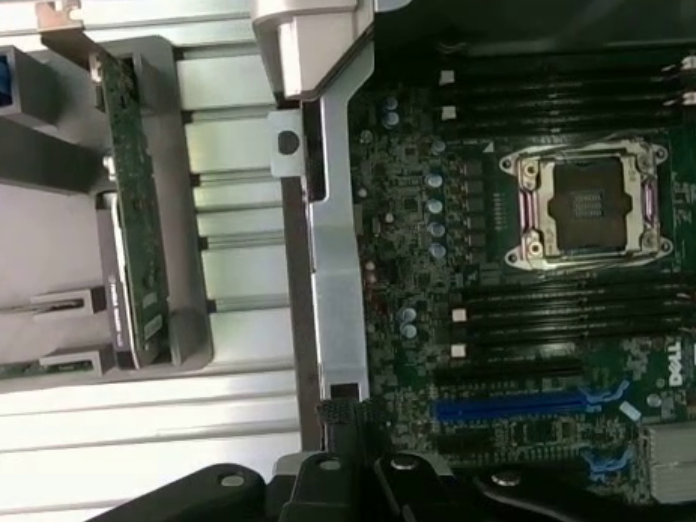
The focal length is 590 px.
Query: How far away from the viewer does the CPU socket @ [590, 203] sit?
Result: 14.0 inches.
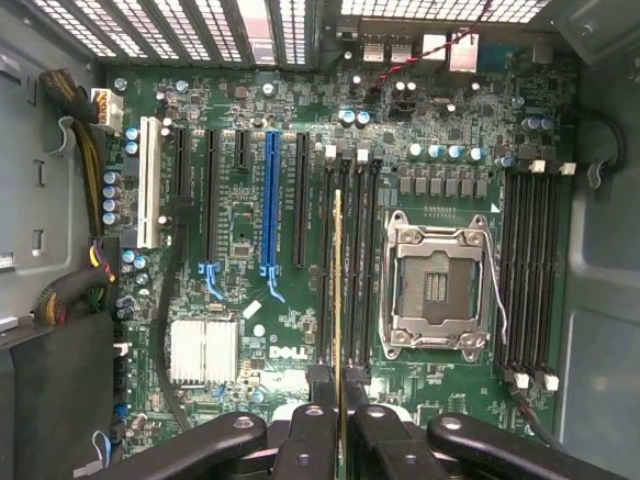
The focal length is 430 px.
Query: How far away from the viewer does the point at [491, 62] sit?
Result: 11.6 inches.
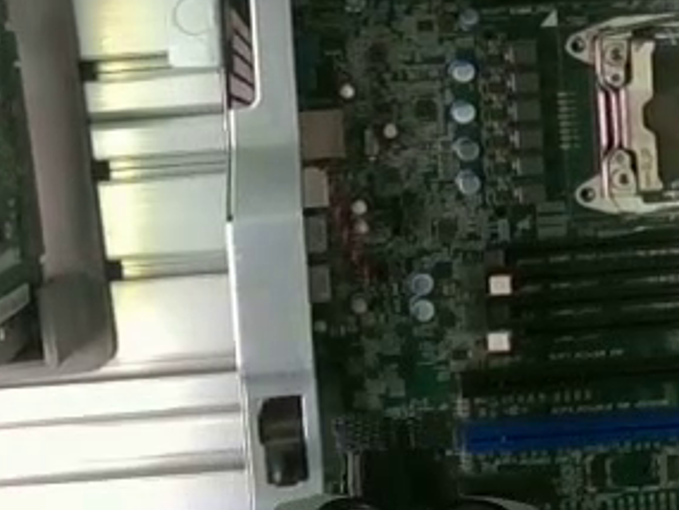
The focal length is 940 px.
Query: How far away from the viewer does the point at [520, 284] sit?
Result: 13.8 inches.
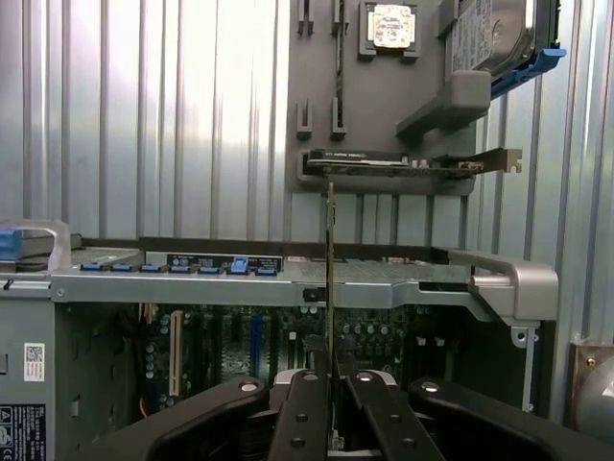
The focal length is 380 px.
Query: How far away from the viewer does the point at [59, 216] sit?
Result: 15.7 inches.
